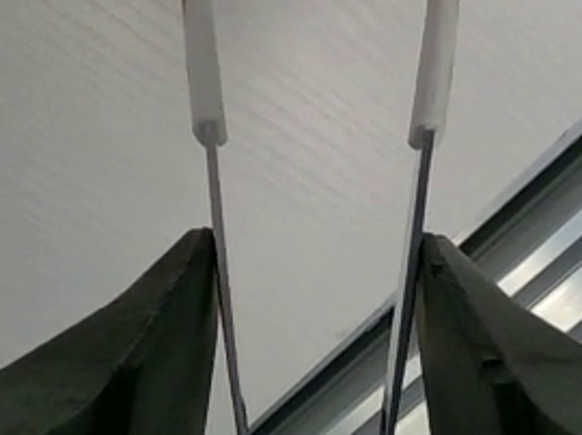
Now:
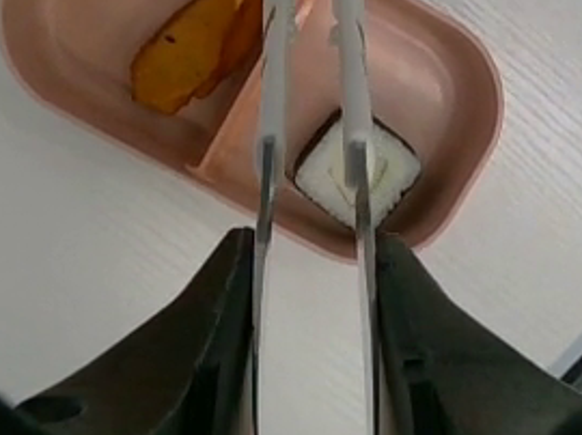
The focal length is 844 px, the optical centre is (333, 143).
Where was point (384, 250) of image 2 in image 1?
on the gripper
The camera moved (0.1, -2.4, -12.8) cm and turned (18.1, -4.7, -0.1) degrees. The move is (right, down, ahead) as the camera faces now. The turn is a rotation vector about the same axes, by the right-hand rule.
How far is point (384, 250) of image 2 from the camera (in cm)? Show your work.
Same point in image 1: it moves with the camera, so can't triangulate
Depth by eye ≈ 13.5 cm
